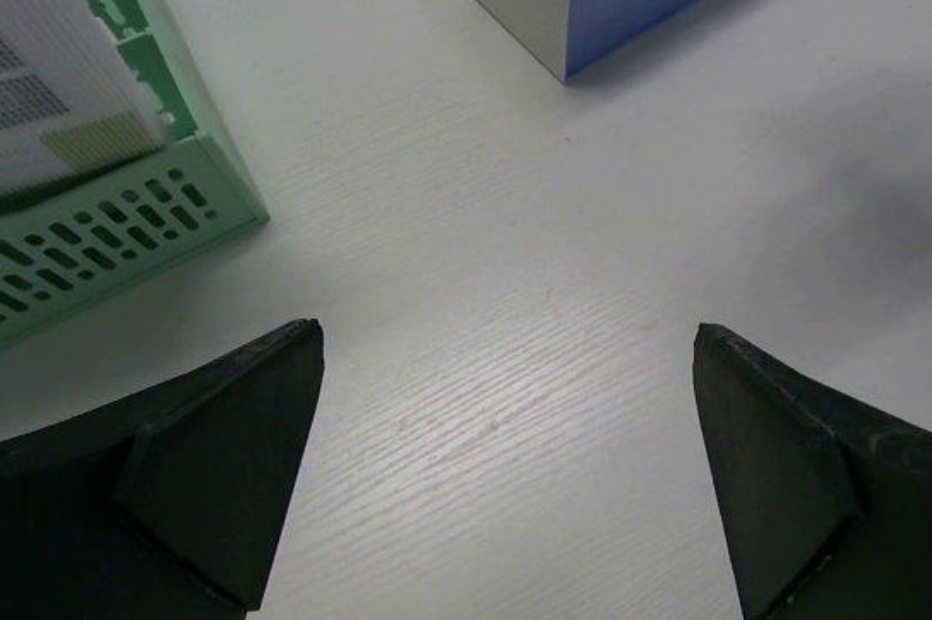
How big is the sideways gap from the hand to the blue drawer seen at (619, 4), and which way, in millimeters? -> Right by 61 millimeters
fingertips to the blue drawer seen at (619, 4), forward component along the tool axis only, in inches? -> 12.6 inches
